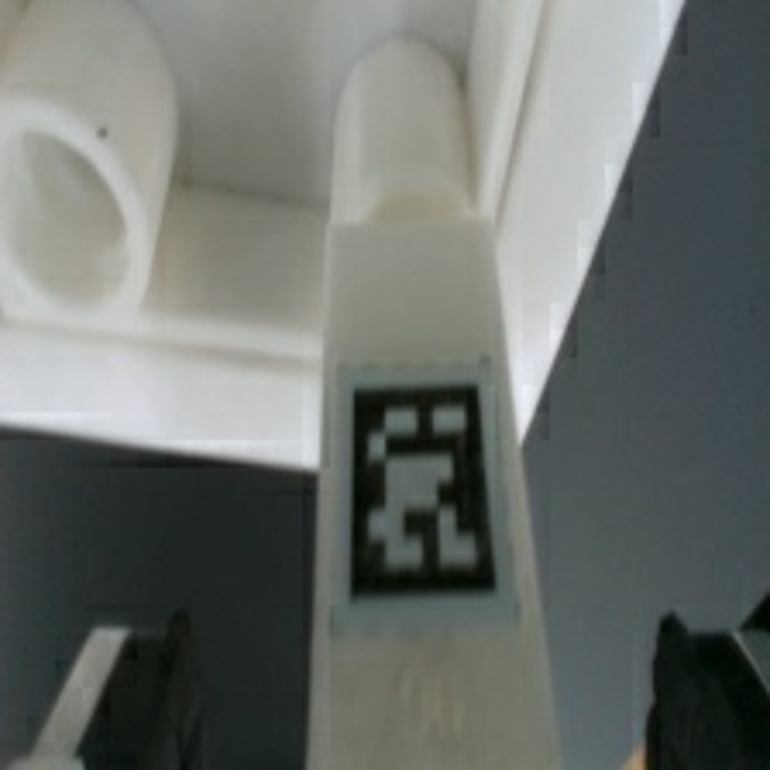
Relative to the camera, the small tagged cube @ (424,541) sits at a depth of 3.1 inches.
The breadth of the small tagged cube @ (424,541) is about 0.9 inches.
